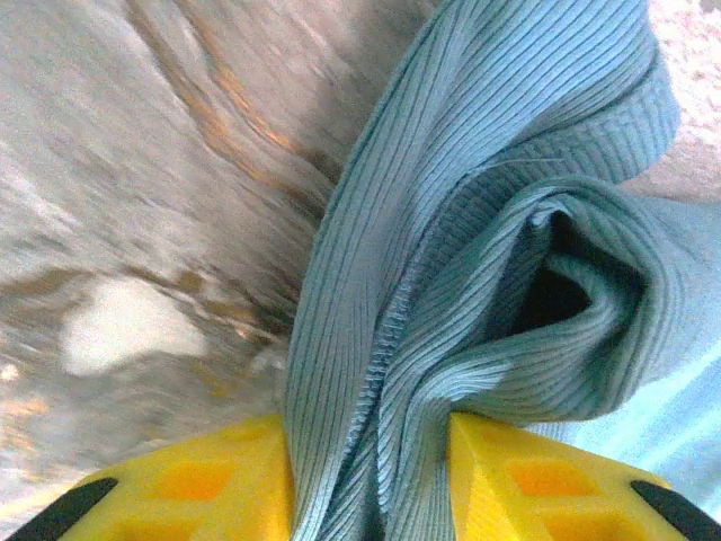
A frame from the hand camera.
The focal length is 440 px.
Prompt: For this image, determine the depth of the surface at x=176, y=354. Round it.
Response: 8 cm

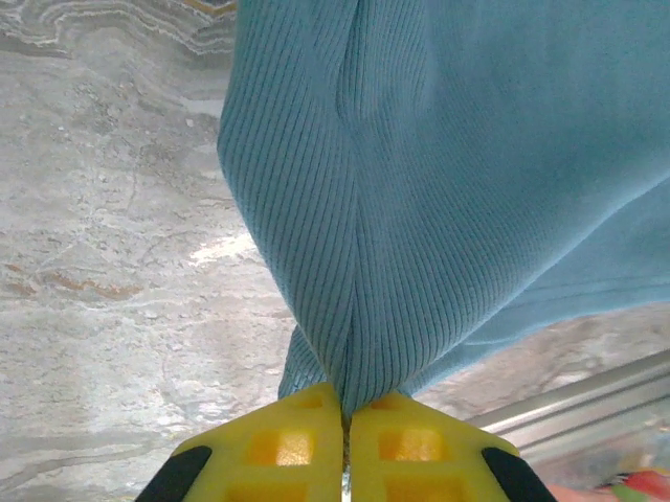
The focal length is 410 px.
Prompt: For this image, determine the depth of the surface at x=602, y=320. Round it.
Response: 25 cm

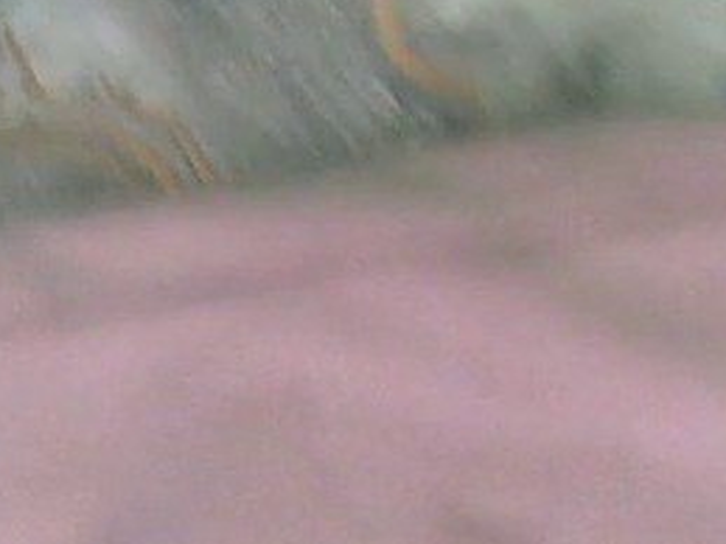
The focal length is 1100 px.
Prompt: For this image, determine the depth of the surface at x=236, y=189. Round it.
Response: 15 cm

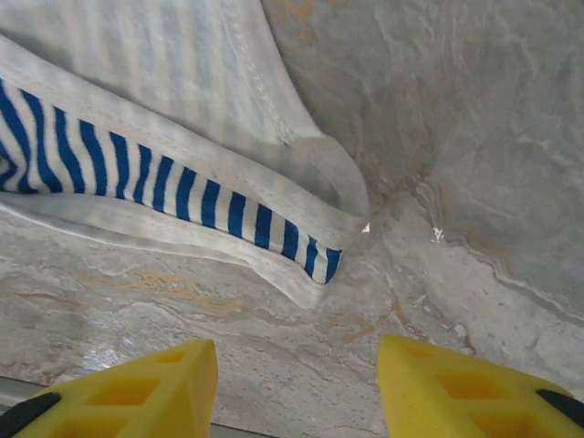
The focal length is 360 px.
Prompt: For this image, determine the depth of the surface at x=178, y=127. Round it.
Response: 12 cm

